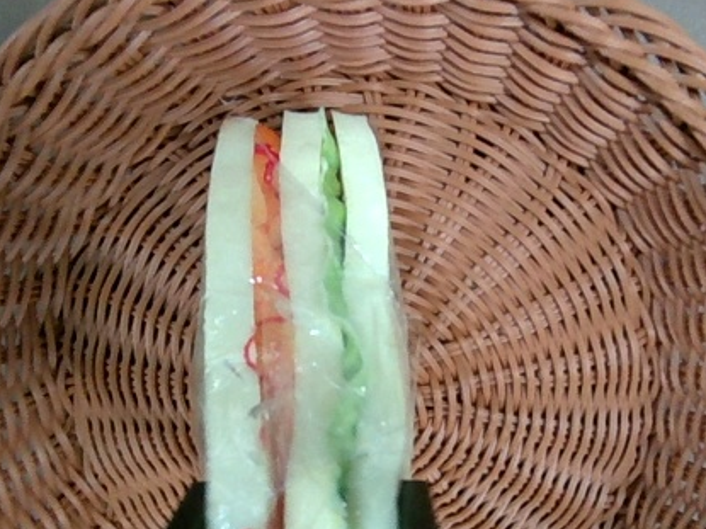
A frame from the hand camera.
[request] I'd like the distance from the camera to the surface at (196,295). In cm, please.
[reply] ~23.8 centimetres.
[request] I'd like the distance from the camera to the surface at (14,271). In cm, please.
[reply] ~22.5 centimetres.
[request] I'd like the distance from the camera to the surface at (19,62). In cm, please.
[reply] ~18.8 centimetres.
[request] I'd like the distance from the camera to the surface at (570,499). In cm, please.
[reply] ~23.8 centimetres.
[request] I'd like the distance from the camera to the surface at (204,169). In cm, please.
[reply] ~23.1 centimetres.
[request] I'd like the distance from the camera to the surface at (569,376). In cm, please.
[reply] ~22.9 centimetres.
